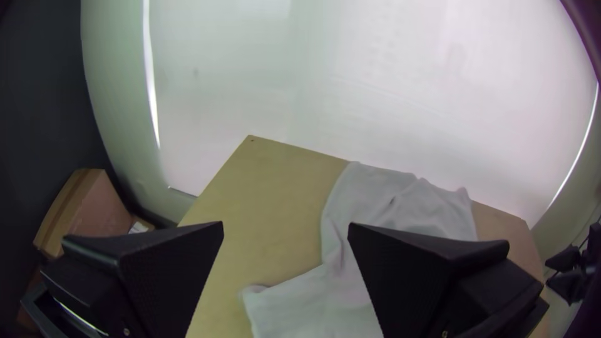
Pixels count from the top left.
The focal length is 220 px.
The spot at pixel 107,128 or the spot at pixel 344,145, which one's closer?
spot at pixel 344,145
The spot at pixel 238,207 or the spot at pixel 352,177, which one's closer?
spot at pixel 238,207
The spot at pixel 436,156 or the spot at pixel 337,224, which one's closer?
spot at pixel 337,224
